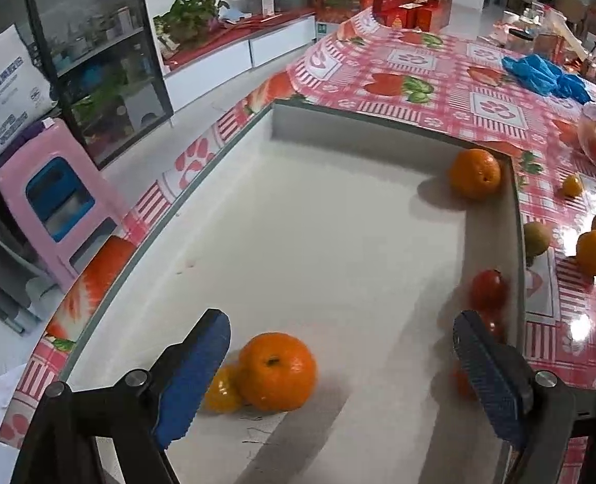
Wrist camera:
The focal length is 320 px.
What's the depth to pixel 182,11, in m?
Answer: I'd say 1.222 metres.
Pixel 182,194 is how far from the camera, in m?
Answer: Depth: 0.201 metres.
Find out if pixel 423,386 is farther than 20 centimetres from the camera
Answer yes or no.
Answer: No.
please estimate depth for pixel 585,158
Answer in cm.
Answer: That's 25.1 centimetres.
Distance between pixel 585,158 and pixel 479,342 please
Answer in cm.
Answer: About 35.2 centimetres, straight-line.
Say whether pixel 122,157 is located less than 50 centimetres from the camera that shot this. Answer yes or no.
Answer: No.
